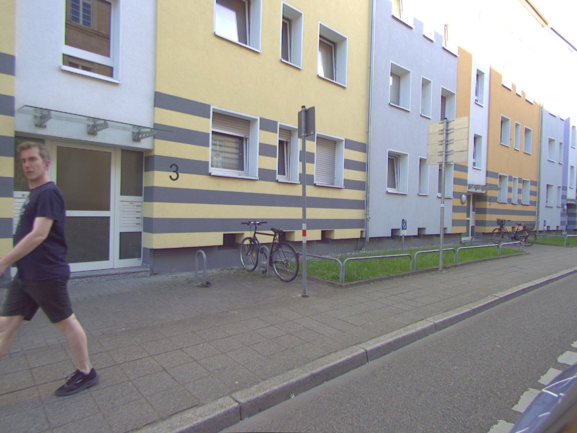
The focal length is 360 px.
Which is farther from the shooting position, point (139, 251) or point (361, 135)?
point (361, 135)

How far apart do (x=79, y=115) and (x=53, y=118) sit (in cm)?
37

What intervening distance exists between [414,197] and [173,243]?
9.17 meters

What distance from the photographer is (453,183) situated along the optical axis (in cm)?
1493

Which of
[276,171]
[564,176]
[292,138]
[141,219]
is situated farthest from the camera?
[564,176]

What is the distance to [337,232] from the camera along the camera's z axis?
10.2 meters

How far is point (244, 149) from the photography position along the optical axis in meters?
8.28

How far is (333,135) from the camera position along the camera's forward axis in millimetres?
9912

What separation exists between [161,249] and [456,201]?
12.5 m

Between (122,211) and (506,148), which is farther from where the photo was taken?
(506,148)

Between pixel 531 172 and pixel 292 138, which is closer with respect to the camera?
pixel 292 138

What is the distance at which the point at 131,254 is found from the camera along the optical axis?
21.6 feet

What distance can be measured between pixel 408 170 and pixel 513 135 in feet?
32.1

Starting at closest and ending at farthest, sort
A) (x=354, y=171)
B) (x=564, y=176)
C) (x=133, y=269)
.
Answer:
(x=133, y=269)
(x=354, y=171)
(x=564, y=176)

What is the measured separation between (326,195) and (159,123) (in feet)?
16.2

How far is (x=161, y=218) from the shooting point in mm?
6452

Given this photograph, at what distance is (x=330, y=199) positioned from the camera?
992 centimetres

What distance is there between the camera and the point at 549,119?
73.5 ft

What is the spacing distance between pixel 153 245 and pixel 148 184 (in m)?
1.10

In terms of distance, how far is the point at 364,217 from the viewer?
1103 centimetres

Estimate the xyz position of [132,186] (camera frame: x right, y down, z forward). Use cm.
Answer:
(-293, -54, 653)

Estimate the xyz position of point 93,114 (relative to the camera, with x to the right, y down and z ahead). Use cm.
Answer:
(-320, -161, 566)

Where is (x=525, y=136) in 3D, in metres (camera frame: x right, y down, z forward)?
(12.72, -4.14, 20.09)
